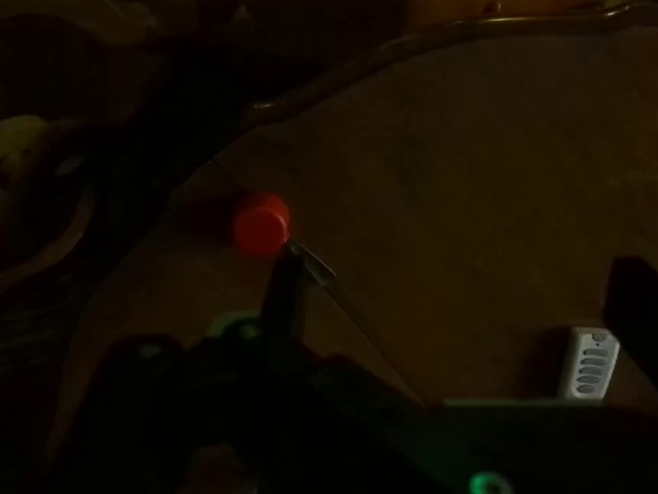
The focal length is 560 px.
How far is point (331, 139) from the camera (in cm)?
53.0
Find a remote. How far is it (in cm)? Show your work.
Pixel: (593, 349)
Opposite edges: (566, 360), (612, 370)
Size in pixels = sqrt((612 - 566)^2 + (370 - 360)^2) = 47 px
Real size ≈ 5.1 cm
Distance from the camera = focal length * real size / size in pixels = 560 * 5.1 / 47 = 60.8 cm
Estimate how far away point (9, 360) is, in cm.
110.2
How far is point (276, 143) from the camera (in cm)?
53.0
